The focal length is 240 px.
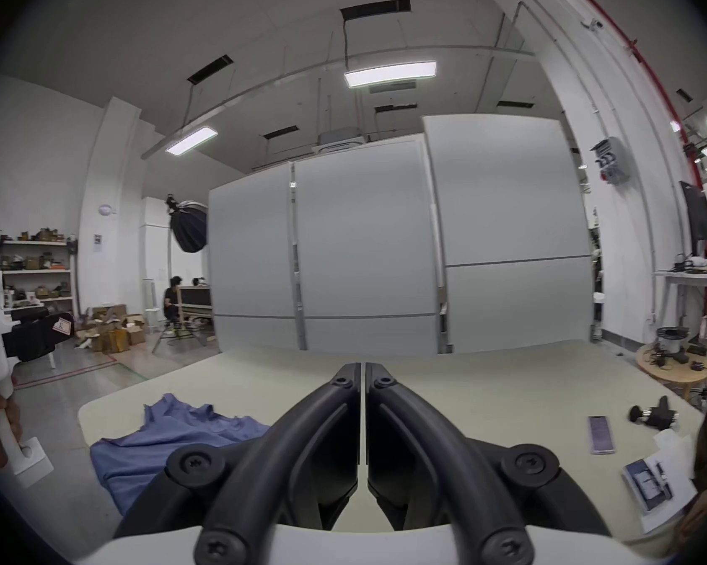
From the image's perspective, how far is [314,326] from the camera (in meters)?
1.729

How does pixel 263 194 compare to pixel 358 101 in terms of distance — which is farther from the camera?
pixel 358 101

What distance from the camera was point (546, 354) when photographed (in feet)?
2.670

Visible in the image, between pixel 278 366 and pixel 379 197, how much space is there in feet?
4.002

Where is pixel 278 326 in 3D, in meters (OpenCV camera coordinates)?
(-0.587, 0.349, 1.808)

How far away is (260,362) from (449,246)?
1301mm

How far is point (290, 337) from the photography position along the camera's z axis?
178.5cm

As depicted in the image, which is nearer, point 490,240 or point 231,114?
point 490,240

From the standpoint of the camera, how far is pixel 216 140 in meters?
6.029

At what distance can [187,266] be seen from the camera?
18.358 feet

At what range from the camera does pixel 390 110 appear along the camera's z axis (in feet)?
18.613

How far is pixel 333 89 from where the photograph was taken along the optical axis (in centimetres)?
468.6

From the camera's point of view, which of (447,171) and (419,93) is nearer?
(447,171)

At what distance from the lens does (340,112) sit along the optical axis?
5615 millimetres

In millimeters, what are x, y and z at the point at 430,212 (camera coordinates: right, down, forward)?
(502, -456, 1465)

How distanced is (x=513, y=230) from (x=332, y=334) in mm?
1446

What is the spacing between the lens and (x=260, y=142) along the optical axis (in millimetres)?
6705

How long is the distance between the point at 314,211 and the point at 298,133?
21.571ft

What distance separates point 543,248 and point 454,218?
673mm

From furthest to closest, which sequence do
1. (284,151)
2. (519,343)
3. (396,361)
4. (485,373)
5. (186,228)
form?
(284,151), (186,228), (519,343), (396,361), (485,373)

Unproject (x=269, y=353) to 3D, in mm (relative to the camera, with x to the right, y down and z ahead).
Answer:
(-480, 408, 1284)

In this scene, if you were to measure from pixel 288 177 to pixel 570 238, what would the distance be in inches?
85.50

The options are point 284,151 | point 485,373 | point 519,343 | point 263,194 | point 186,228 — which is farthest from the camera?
point 284,151
